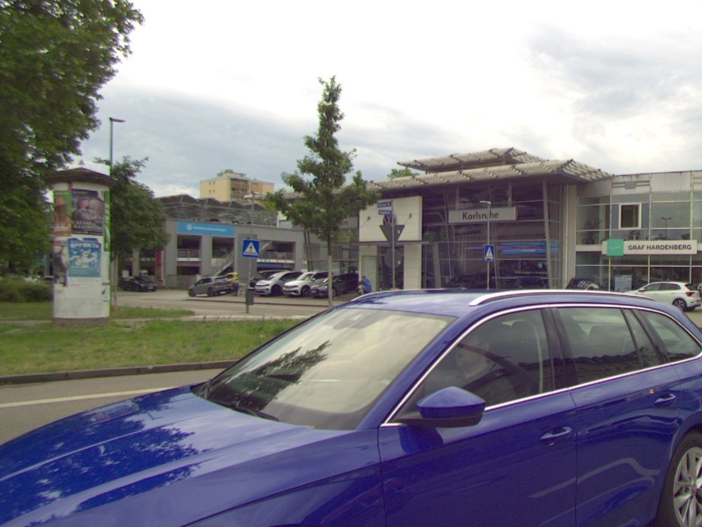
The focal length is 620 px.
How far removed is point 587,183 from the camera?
1371 inches

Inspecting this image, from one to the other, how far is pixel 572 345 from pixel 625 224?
37.8m

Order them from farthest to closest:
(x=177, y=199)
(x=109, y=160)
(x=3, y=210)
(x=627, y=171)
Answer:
1. (x=177, y=199)
2. (x=627, y=171)
3. (x=109, y=160)
4. (x=3, y=210)

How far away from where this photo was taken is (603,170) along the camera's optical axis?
32397mm

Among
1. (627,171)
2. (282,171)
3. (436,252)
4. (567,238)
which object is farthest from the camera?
(436,252)

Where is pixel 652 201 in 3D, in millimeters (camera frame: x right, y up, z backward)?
(16656, 3322, -32253)

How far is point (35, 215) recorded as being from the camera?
2560 centimetres

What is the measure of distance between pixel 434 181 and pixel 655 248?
13.4 m

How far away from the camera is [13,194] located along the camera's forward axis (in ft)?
83.1

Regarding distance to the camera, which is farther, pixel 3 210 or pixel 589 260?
pixel 589 260

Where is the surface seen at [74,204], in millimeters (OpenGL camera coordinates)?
(-7340, 1511, -17875)

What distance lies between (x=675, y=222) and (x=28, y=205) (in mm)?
34764

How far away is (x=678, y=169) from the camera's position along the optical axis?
104ft

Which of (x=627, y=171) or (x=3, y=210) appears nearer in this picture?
(x=3, y=210)

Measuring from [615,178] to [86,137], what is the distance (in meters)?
26.8

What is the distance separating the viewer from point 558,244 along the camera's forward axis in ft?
118

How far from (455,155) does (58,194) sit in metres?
32.4

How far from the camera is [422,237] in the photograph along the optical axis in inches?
1536

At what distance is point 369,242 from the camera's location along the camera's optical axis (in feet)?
130

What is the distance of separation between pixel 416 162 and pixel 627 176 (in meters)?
18.9

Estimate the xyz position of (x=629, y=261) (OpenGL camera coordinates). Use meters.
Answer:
(18.31, 0.16, -38.49)

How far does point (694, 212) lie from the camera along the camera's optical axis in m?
31.2

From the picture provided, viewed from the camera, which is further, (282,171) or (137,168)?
(137,168)
